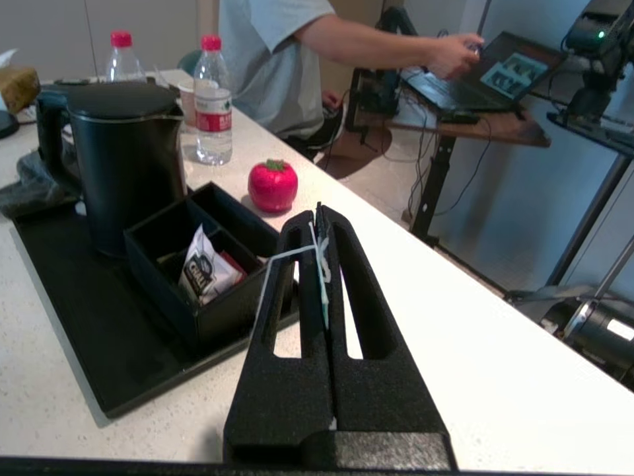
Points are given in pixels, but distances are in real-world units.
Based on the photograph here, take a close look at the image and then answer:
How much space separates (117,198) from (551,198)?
4.775 ft

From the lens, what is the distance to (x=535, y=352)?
1.554ft

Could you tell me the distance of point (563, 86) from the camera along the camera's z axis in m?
1.222

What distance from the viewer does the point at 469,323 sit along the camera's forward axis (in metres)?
0.498

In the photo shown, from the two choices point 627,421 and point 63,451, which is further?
point 627,421

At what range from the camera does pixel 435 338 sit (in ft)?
1.557

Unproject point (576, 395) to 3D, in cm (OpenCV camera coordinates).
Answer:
(25.1, 15.4, 43.3)

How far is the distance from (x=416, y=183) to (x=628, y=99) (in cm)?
71.7

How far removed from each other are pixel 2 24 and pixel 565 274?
2.413 meters

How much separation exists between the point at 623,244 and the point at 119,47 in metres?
1.502

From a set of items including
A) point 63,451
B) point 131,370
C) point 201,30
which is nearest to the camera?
point 63,451

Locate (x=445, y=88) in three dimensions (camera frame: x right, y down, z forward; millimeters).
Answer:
(396, -466, 1366)

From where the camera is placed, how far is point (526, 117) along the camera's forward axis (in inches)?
48.85

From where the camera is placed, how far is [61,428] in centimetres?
34.0

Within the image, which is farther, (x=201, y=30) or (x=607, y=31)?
(x=201, y=30)

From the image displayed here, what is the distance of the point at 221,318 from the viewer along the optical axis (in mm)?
402

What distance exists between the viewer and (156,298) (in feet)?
1.482
